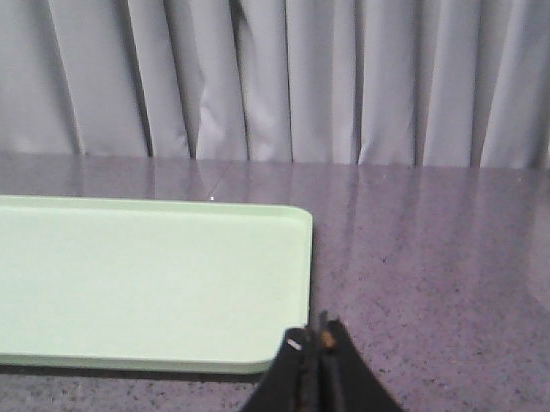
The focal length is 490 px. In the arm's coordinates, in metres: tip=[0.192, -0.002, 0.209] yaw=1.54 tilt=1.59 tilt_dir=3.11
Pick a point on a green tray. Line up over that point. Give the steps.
Green tray: pixel (104, 284)
Where the gripper would land: below the image
Gap right in the image ~ -0.155 m
Gap up in the image ~ 0.231 m
Image right, in the arm's axes = (cos(yaw), sin(yaw)) = (cos(1.54), sin(1.54)) = (0.031, 1.000)
Image up, in the arm's axes = (-sin(yaw), cos(yaw)) = (-1.000, 0.031)
Move = gap right * image right + gap up * image up = -0.155 * (0.031, 1.000) + 0.231 * (-1.000, 0.031) = (-0.236, -0.148) m
Target = tip + move = (0.192, -0.002) + (-0.236, -0.148) = (-0.044, -0.150) m
Distance to move = sqrt((-0.236)**2 + (-0.148)**2) = 0.279 m
Lined up already (within 0.02 m)? 0.279 >= 0.02, so no
